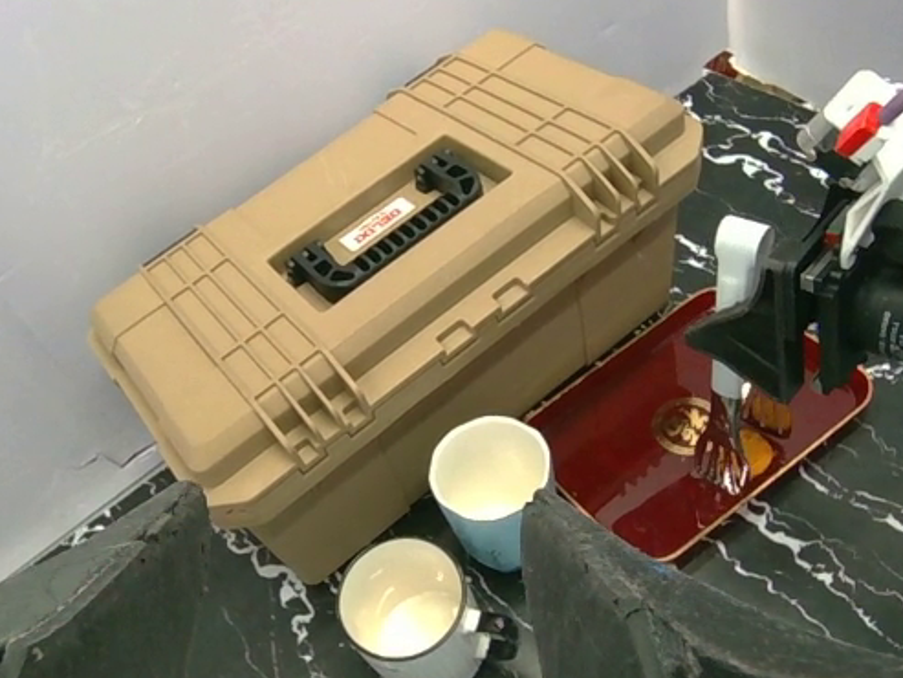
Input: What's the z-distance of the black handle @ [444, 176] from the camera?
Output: Approximately 56.8 centimeters
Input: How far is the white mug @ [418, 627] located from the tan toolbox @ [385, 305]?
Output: Approximately 20.9 centimeters
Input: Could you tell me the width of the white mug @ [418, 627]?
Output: Approximately 8.0 centimeters
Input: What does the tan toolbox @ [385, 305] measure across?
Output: Approximately 26.2 centimeters
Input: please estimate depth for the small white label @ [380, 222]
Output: Approximately 58.2 centimeters
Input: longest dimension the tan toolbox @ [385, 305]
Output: Approximately 42.0 centimeters
